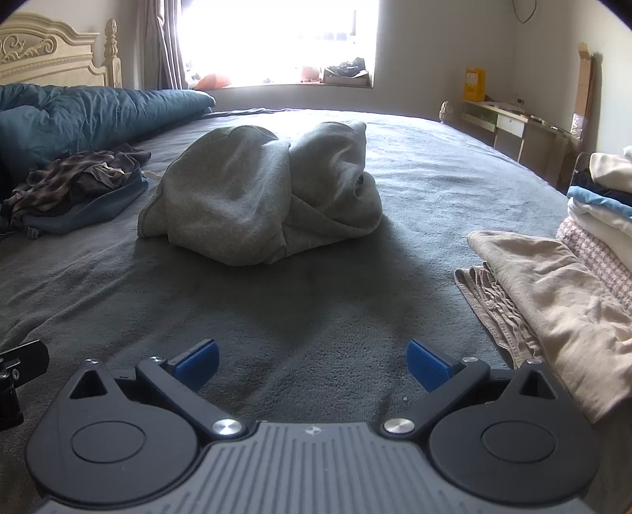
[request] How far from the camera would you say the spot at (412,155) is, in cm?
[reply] 68.7 cm
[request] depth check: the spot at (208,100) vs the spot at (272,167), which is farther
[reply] the spot at (208,100)
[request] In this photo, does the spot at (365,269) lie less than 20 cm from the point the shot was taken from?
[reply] no
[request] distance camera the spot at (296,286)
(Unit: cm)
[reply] 28.3 cm
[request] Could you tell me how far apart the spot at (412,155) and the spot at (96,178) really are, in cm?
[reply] 73.5 cm
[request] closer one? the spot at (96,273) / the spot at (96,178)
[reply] the spot at (96,273)
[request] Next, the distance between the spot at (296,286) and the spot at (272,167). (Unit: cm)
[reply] 14.3 cm
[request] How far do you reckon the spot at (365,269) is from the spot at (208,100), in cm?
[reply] 140.3 cm
